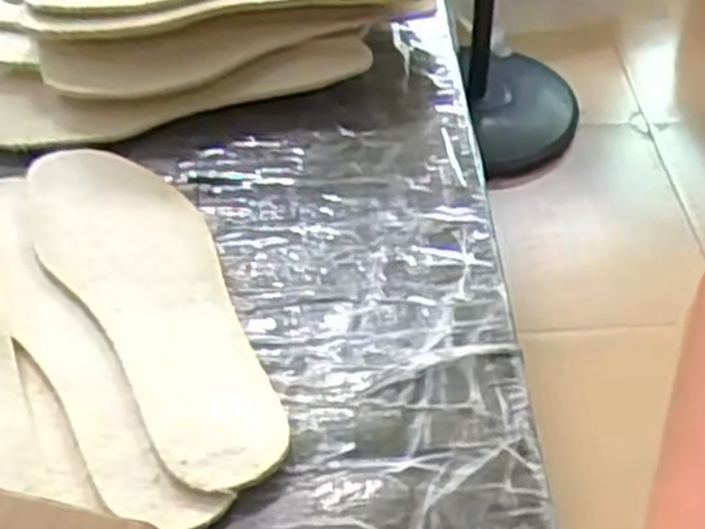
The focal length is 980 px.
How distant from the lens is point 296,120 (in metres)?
0.660

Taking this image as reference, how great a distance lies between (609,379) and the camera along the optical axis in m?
1.509

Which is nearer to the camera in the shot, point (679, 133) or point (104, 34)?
point (104, 34)

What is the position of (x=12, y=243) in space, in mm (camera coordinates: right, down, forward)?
(-193, -12, 559)

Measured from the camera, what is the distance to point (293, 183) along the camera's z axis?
2.039 ft

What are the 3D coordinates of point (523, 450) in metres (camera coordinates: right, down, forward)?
(0.083, 0.090, 0.478)

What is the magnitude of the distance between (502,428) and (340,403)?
8.3 centimetres

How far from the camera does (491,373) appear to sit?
51.0cm

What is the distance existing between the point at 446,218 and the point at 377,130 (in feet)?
0.305

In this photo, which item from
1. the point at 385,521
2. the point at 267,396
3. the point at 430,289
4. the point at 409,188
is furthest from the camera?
the point at 409,188

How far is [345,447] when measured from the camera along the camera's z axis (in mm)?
482

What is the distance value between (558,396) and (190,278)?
1044mm

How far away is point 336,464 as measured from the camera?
1.565ft

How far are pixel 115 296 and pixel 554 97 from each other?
1.594 meters

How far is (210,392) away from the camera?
498 millimetres

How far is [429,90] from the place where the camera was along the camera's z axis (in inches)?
27.06

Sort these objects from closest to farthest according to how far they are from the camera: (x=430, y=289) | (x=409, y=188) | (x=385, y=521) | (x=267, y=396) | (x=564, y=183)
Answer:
1. (x=385, y=521)
2. (x=267, y=396)
3. (x=430, y=289)
4. (x=409, y=188)
5. (x=564, y=183)

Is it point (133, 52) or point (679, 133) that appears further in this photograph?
point (679, 133)

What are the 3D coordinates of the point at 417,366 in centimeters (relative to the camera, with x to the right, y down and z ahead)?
(3.4, 5.4, 51.4)

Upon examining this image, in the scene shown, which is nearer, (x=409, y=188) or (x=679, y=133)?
(x=409, y=188)

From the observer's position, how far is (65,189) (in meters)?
0.595

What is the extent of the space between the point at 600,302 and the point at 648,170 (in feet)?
1.219

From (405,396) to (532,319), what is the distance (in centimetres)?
112.1
